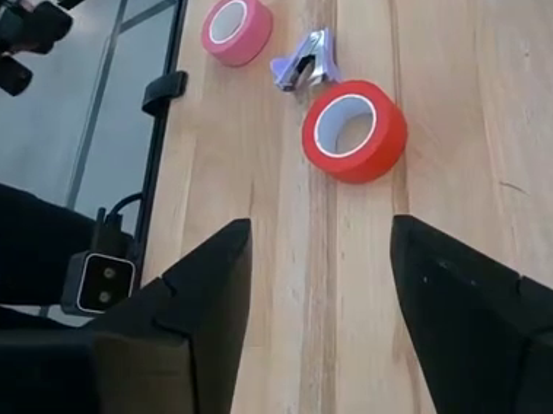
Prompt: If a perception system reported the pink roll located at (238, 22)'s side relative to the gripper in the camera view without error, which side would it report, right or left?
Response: Left.

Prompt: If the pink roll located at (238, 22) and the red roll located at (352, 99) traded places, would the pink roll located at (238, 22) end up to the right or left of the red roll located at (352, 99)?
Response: Right.

